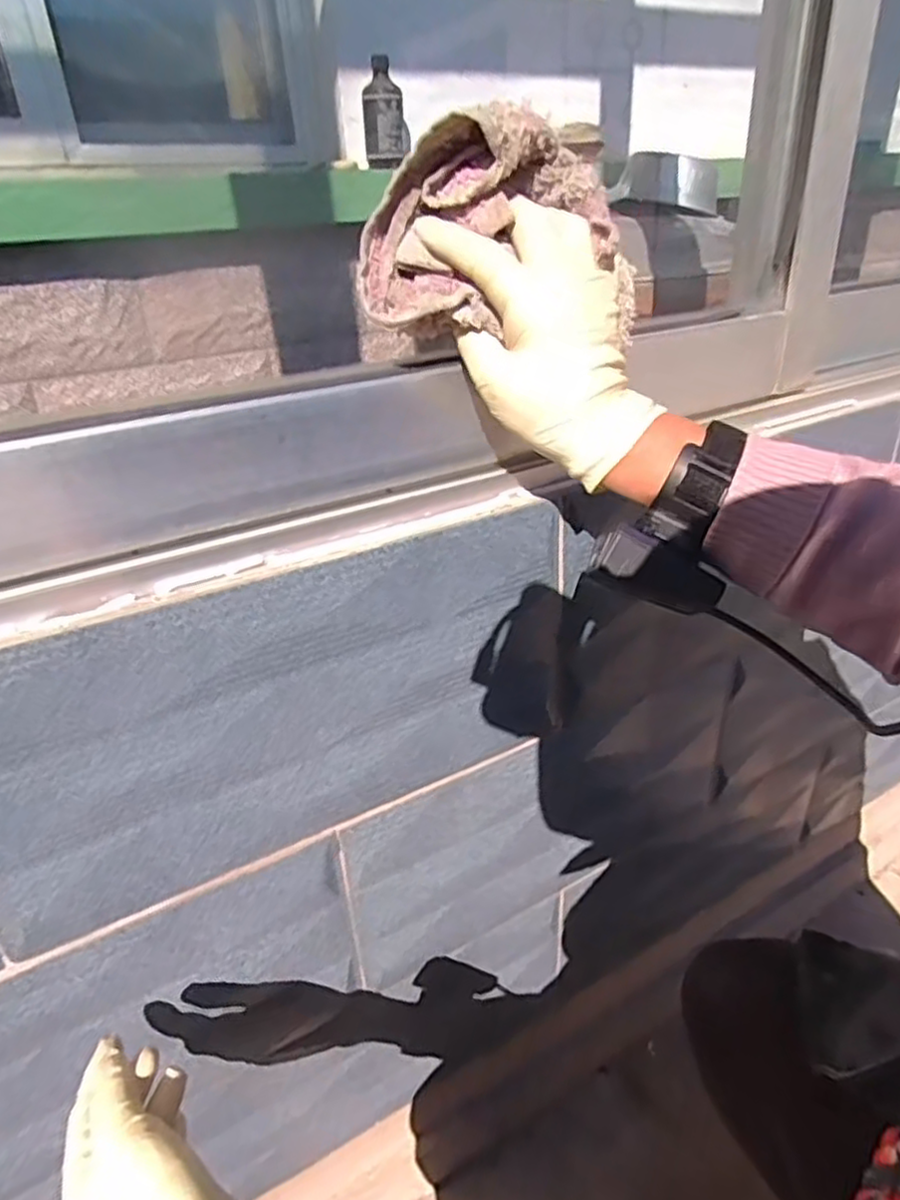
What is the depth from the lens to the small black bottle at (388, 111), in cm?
121.1
